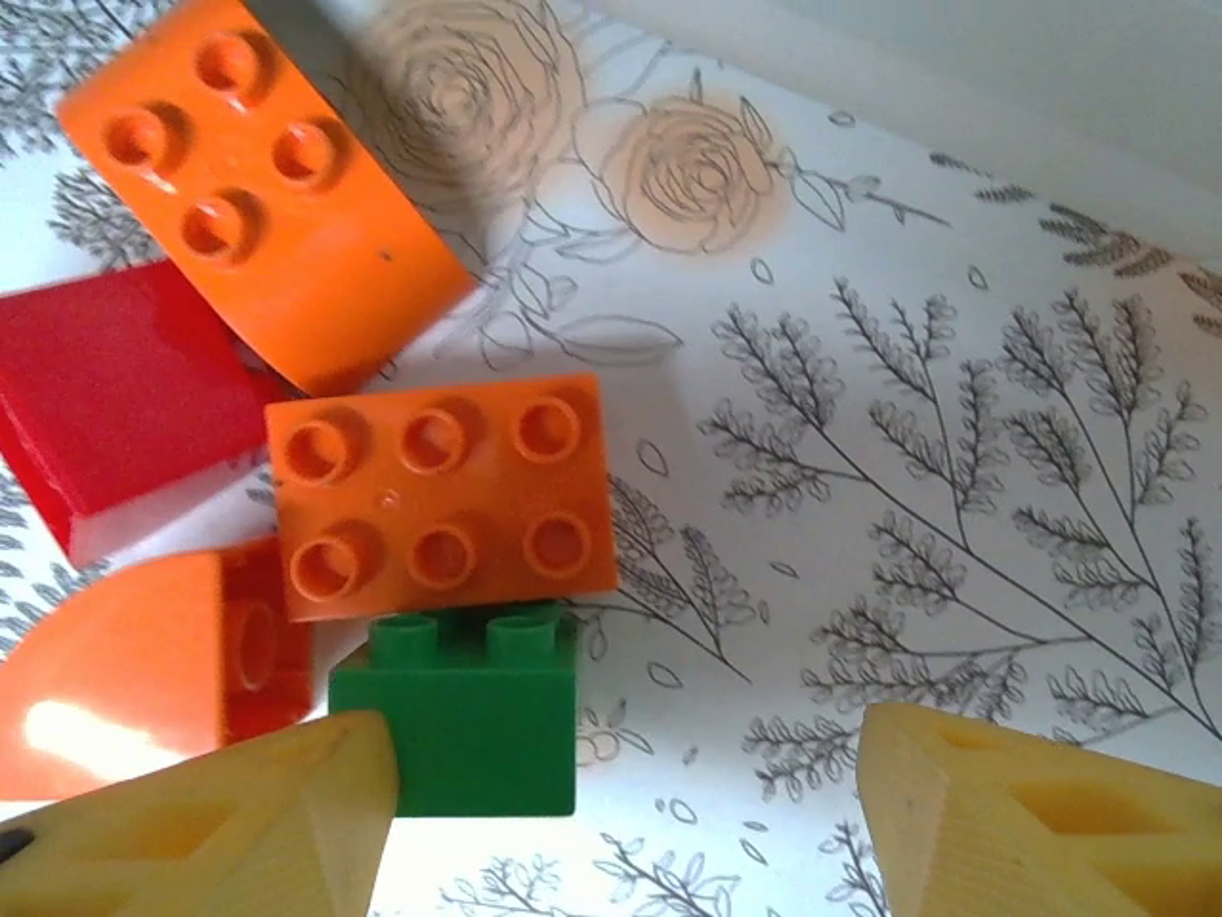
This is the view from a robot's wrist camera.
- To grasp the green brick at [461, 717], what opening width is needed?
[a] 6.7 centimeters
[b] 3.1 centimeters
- [b]
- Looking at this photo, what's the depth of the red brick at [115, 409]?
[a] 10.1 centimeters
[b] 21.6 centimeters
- [a]
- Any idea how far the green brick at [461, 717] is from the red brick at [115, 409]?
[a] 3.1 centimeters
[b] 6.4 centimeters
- [b]
